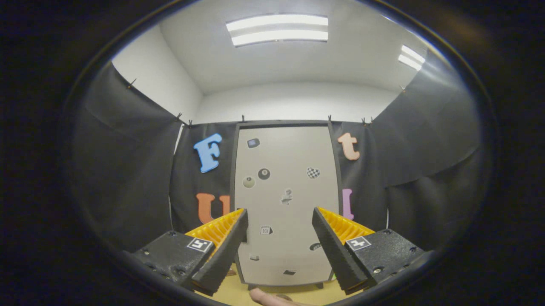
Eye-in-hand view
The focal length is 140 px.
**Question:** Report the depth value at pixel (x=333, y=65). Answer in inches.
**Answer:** 60.4 in, roughly.

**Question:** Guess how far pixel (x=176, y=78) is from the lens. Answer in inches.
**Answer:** Around 50.2 in.

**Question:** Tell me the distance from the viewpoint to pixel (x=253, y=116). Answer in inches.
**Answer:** Its depth is about 66.6 in.

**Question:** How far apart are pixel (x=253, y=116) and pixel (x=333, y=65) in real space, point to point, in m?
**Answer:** I'd say 1.560 m.

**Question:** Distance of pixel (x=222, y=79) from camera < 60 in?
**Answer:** nope

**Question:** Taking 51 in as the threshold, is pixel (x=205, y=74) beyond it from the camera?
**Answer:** yep

